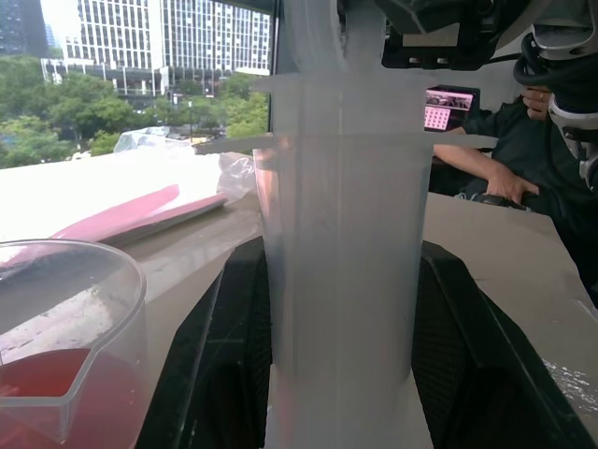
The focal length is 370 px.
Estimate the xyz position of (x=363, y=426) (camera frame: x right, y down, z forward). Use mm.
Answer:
(14, 46, 84)

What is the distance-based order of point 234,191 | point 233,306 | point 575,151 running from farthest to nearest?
point 234,191, point 575,151, point 233,306

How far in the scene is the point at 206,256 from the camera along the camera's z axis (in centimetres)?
39.0

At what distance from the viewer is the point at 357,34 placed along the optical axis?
73 mm

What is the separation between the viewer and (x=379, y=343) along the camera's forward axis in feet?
0.261

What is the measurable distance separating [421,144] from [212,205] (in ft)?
1.357

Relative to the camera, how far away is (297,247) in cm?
7.5

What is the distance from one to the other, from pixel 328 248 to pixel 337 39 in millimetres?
40

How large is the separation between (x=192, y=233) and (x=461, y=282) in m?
0.398

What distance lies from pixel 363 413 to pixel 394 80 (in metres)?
0.071

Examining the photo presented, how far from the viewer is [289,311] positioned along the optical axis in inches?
3.13

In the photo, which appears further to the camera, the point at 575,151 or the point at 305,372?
the point at 575,151

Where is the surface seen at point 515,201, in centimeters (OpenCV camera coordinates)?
(52.0, -5.4, 89.6)

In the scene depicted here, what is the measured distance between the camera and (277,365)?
8.5 cm

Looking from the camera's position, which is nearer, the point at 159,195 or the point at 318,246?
the point at 318,246

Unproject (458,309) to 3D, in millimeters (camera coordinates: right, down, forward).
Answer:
(28, 15, 65)

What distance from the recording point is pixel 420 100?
7.1 cm

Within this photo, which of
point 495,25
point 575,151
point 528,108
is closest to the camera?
point 495,25

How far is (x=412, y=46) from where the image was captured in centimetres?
16.3

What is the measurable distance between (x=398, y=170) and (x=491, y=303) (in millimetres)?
29

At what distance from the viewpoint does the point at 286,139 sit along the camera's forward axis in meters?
0.071

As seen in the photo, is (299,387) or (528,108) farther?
(528,108)

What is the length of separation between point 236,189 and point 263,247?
422mm
